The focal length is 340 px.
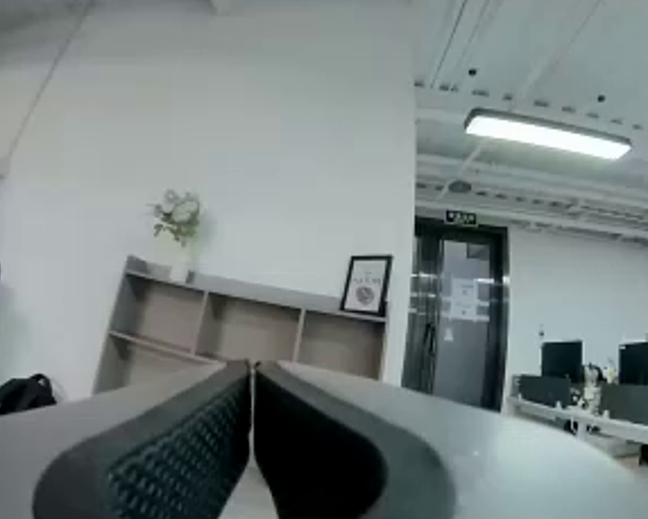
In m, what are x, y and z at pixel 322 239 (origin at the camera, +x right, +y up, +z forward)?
(-0.003, 0.083, 1.422)

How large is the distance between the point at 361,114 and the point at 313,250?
2.227 feet

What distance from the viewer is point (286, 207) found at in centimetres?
143.4

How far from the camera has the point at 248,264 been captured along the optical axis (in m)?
1.364

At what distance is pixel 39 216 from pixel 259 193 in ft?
3.575

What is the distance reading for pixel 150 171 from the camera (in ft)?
4.462

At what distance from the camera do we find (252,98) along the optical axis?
1476mm

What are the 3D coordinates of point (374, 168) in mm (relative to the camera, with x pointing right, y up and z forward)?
(233, 393, 1486)

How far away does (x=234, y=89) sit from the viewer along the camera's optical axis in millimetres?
1475

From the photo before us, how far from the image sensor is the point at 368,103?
1521 millimetres

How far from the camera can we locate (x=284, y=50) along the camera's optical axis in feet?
5.001

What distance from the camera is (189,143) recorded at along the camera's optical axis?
1.420 m

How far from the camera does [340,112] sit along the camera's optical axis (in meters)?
1.506

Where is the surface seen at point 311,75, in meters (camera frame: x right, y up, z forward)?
(-0.035, 0.893, 1.517)
